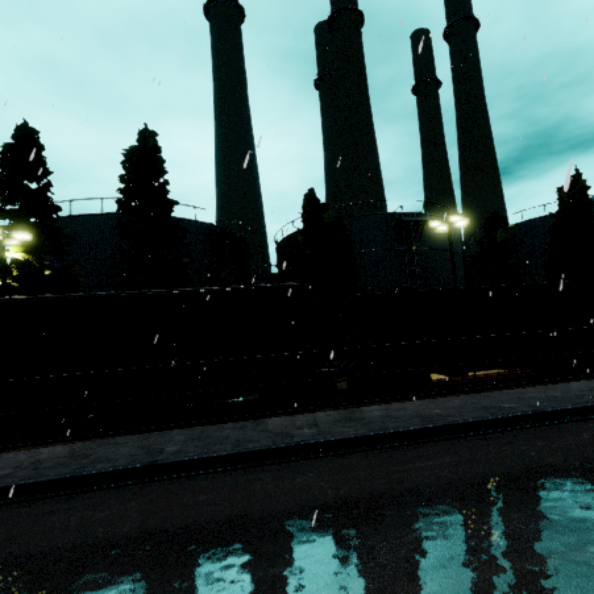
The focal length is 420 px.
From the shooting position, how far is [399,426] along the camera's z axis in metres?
9.86

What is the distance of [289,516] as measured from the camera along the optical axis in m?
5.43

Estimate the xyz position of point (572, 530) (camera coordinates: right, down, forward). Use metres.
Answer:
(2.89, 2.46, 3.98)

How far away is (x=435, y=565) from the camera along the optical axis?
12.0 feet

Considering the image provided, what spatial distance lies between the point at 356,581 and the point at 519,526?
202cm

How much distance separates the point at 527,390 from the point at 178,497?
12.6 metres

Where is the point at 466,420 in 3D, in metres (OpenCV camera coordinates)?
(4.04, 2.97, 9.42)

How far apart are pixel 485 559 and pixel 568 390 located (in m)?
12.0

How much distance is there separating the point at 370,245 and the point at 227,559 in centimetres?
3175

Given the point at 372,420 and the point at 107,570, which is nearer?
the point at 107,570

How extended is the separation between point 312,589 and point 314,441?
5.44 m

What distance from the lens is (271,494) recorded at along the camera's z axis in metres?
6.50

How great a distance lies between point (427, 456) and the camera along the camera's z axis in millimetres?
7697

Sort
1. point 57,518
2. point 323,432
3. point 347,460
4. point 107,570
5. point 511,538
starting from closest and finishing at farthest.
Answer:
point 511,538, point 107,570, point 57,518, point 347,460, point 323,432

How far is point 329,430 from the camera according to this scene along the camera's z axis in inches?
410

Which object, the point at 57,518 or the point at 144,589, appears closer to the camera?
the point at 144,589

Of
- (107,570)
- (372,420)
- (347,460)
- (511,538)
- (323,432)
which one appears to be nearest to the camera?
(511,538)

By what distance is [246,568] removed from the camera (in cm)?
415

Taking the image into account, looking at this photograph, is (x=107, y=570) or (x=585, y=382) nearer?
(x=107, y=570)

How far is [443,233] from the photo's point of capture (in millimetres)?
36495

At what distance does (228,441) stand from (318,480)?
3905 millimetres

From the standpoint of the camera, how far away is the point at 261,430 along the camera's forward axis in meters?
11.7

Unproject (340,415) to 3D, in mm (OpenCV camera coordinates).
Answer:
(1408, 3781, 12918)
